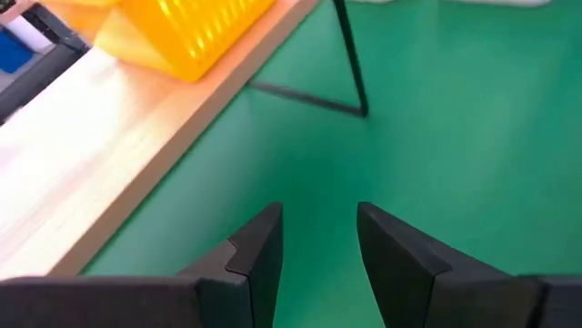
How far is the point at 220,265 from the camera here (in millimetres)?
62

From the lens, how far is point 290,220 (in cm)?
27.2

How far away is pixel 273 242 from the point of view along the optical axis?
0.269 feet

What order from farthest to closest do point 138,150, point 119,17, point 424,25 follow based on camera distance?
1. point 424,25
2. point 138,150
3. point 119,17

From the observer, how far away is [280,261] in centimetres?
9.5

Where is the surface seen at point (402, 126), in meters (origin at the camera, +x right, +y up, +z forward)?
(0.106, 0.040, 0.287)

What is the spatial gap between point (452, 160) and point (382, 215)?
0.630ft

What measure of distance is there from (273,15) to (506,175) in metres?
0.209

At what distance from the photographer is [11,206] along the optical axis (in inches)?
6.59

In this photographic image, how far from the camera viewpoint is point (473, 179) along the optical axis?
9.19 inches

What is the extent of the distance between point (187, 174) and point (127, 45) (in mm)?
210

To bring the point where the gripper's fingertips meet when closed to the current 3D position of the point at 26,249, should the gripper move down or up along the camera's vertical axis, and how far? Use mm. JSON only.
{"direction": "down", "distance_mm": 21}

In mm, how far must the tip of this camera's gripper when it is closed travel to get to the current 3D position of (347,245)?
142

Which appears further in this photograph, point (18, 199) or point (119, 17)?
point (18, 199)

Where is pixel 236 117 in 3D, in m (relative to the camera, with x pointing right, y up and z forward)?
(-0.074, 0.065, 0.387)

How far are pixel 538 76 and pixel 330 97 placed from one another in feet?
0.645

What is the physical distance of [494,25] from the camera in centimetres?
31.9

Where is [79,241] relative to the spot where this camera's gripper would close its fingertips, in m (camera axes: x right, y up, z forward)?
(-0.108, -0.015, 0.024)

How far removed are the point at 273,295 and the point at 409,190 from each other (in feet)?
0.634

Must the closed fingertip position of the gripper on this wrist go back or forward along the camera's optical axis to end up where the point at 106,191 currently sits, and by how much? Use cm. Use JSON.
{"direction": "forward", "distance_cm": 3.5}

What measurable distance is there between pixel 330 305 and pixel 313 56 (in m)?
0.314

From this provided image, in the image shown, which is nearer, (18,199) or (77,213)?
(77,213)

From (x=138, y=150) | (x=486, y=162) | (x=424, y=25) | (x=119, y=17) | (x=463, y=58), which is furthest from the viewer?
(x=424, y=25)

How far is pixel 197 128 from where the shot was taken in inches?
6.32

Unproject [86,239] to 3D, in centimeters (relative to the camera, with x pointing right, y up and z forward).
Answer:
(-9.6, -3.4, 13.6)

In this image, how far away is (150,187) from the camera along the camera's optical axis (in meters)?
0.152

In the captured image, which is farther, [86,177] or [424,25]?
[424,25]
